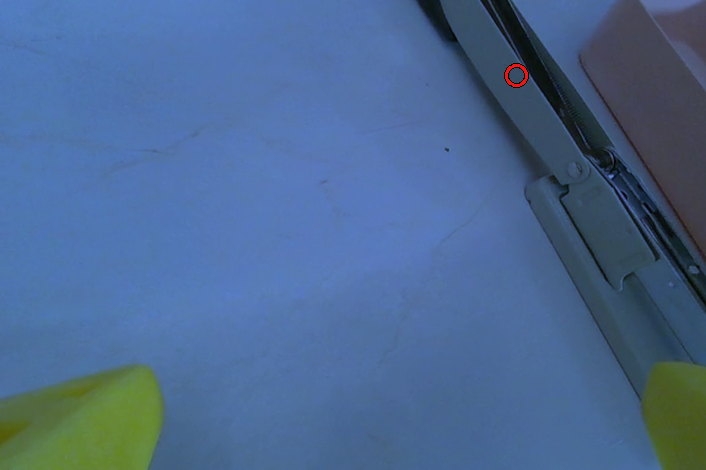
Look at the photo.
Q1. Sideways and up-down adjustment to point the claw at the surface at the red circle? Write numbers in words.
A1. Five centimetres to the right, four centimetres up

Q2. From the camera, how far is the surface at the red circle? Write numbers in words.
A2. Nineteen centimetres

